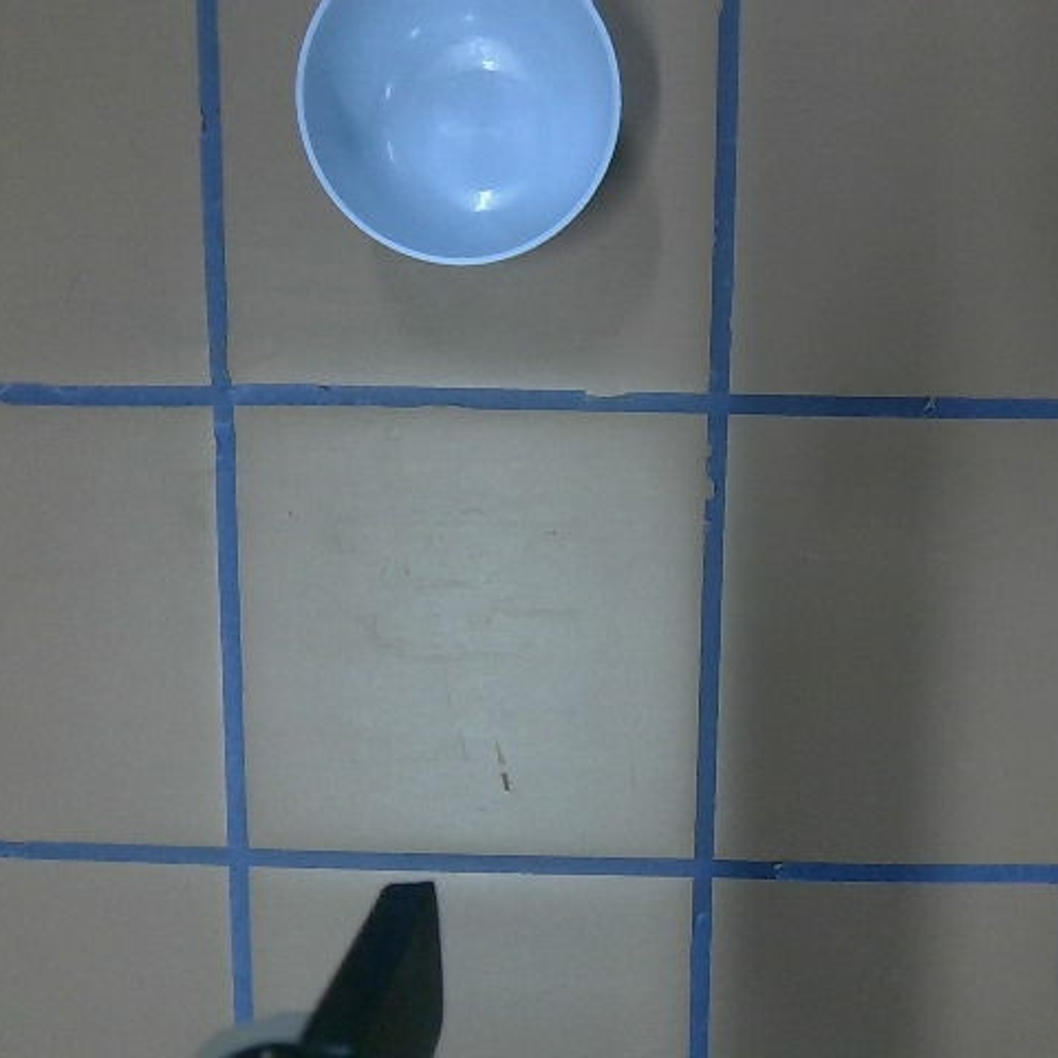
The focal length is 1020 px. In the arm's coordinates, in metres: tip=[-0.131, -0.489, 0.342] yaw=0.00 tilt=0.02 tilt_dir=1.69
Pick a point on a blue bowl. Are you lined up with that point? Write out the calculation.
Blue bowl: pixel (457, 122)
Where the gripper would land: (697, 581)
Offset right in the image ≈ -0.106 m
Offset up in the image ≈ 0.220 m
Image right, in the arm's axes = (cos(yaw), sin(yaw)) = (cos(0.00), sin(0.00)) = (1.000, 0.000)
Image up, in the arm's axes = (-sin(yaw), cos(yaw)) = (0.000, 1.000)
Move = offset right × image right + offset up × image up = -0.106 × (1.000, 0.000) + 0.220 × (0.000, 1.000) = (-0.106, 0.220) m
Target = tip + move = (-0.131, -0.489) + (-0.106, 0.220) = (-0.237, -0.269) m
Distance to move = √((-0.106)² + 0.220²) = 0.244 m
Lined up (within 0.02 m)? 0.244 ≥ 0.02, so no
